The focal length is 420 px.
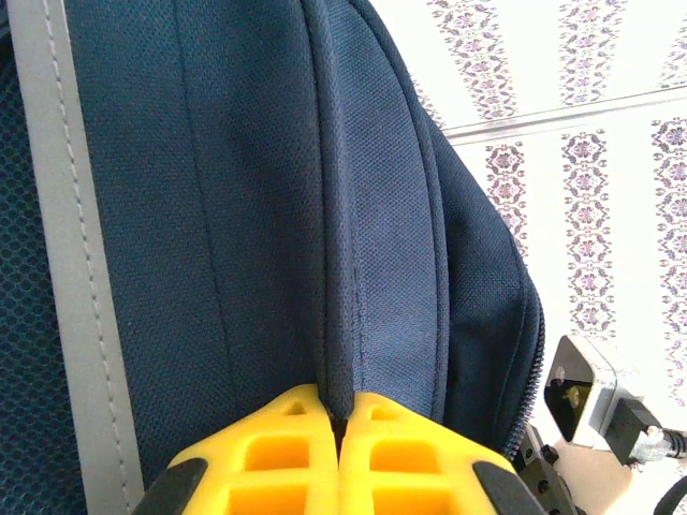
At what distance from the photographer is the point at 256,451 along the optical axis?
68 millimetres

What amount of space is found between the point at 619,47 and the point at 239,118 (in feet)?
2.211

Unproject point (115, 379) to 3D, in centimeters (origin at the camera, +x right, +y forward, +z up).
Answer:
(-4.5, 8.6, -2.4)

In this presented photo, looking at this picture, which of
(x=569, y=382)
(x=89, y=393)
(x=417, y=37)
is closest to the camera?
(x=89, y=393)

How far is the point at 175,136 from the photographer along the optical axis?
0.313 feet

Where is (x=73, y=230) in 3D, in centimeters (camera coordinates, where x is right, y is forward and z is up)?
(-5.3, 8.5, 0.6)

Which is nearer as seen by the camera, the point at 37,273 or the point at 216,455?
the point at 216,455

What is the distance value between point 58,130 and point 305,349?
0.067 meters

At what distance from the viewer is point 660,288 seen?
691 mm

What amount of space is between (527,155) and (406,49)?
36.7 centimetres

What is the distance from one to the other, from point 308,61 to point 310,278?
46 millimetres

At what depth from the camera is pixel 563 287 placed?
75.9 cm

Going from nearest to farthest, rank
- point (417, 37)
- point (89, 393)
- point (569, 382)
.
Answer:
1. point (89, 393)
2. point (569, 382)
3. point (417, 37)

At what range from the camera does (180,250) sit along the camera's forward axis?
0.094m

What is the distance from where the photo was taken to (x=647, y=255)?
70.2cm

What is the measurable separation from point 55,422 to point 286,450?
0.054 meters

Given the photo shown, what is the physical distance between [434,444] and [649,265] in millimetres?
813

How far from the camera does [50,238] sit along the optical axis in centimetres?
8.3

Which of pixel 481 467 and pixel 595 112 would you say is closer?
pixel 481 467

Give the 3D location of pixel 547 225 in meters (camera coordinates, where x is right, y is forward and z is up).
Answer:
(0.391, 0.777, 0.065)

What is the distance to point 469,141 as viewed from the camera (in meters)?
0.841

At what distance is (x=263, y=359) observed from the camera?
9.5cm

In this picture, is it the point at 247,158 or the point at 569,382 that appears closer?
the point at 247,158
